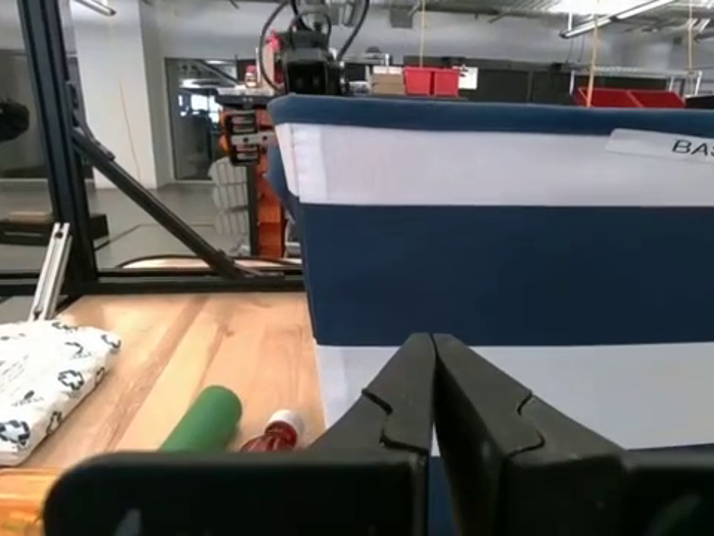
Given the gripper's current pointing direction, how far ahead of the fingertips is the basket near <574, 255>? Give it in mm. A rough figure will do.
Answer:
~88mm
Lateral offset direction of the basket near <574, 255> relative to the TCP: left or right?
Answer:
right
